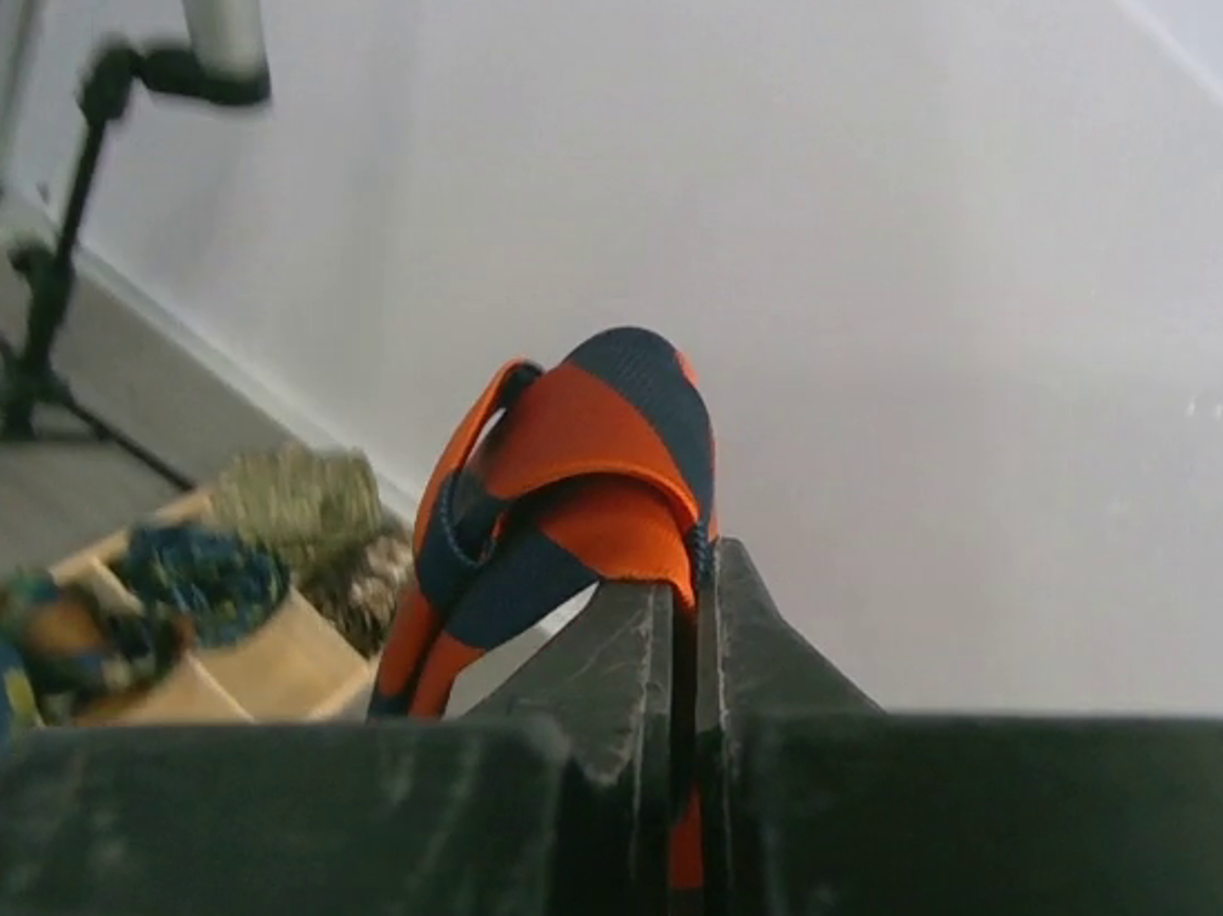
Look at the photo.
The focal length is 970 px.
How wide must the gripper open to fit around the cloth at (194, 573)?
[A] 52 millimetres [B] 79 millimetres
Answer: [A] 52 millimetres
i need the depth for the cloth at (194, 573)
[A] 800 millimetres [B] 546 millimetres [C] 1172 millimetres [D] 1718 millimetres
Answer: [B] 546 millimetres
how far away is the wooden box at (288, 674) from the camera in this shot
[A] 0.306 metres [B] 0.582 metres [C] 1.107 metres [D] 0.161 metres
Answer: [B] 0.582 metres
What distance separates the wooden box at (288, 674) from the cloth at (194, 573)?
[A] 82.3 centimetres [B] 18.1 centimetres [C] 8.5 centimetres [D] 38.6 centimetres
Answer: [C] 8.5 centimetres
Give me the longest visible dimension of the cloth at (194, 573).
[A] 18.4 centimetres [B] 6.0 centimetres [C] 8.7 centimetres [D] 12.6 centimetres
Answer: [C] 8.7 centimetres
